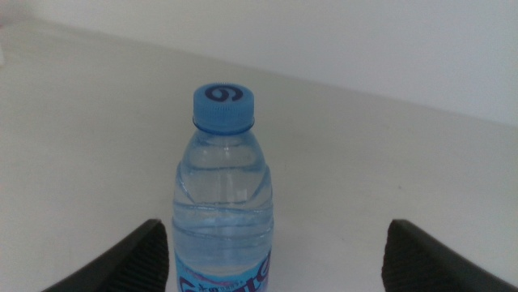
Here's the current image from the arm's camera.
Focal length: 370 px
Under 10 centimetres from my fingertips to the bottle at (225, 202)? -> Yes
